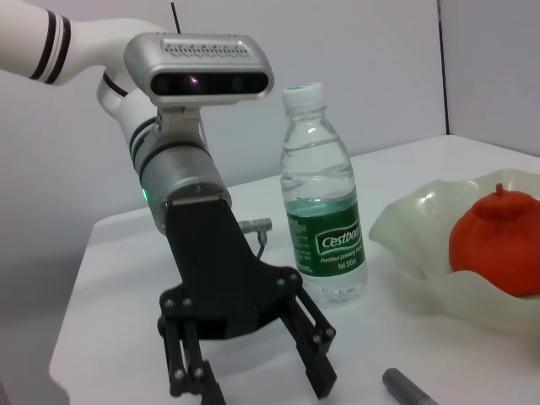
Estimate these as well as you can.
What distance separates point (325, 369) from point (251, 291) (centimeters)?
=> Approximately 6.0 centimeters
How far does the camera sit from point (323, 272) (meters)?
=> Approximately 0.410 meters
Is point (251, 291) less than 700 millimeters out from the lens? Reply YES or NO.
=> YES
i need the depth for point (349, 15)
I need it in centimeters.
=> Approximately 78.4 centimeters
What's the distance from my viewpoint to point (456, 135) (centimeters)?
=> Approximately 85.2 centimeters
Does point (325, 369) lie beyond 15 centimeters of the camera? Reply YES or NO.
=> YES
